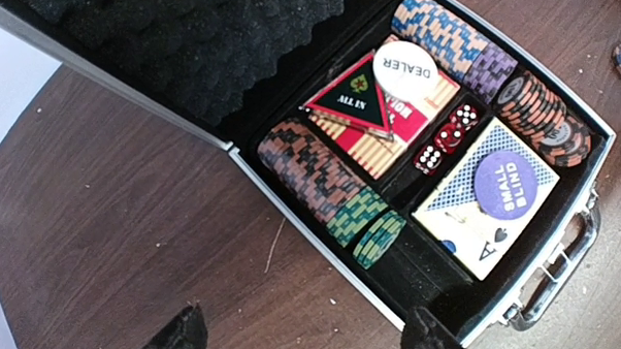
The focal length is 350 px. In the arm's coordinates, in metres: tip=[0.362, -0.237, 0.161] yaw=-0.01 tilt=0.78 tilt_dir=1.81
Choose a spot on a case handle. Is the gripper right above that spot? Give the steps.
Case handle: pixel (523, 318)
Spot straight below the gripper: (353, 289)
Gap right in the image ≈ 0.119 m
Gap up in the image ≈ -0.029 m
Image right, in the arm's axes = (cos(yaw), sin(yaw)) = (cos(-0.01), sin(-0.01)) = (1.000, -0.010)
Image up, in the arm's axes = (-sin(yaw), cos(yaw)) = (0.010, 1.000)
Move = gap right · image right + gap up · image up = 0.119 · (1.000, -0.010) + (-0.029) · (0.010, 1.000) = (0.119, -0.030) m
Target = tip + move = (0.362, -0.237) + (0.119, -0.030) = (0.481, -0.267) m
Distance to move = √(0.119² + (-0.030)²) = 0.123 m
Lined up (within 0.02 m)? 0.123 ≥ 0.02, so no
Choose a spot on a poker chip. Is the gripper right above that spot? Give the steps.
Poker chip: pixel (564, 148)
Spot straight below the gripper: (353, 289)
Gap right in the image ≈ 0.155 m
Gap up in the image ≈ 0.083 m
Image right, in the arm's axes = (cos(yaw), sin(yaw)) = (cos(-0.01), sin(-0.01)) = (1.000, -0.010)
Image up, in the arm's axes = (-sin(yaw), cos(yaw)) = (0.010, 1.000)
Move = gap right · image right + gap up · image up = 0.155 · (1.000, -0.010) + 0.083 · (0.010, 1.000) = (0.156, 0.081) m
Target = tip + move = (0.362, -0.237) + (0.156, 0.081) = (0.518, -0.156) m
Distance to move = √(0.156² + 0.081²) = 0.176 m
Lined up (within 0.02 m)? 0.176 ≥ 0.02, so no
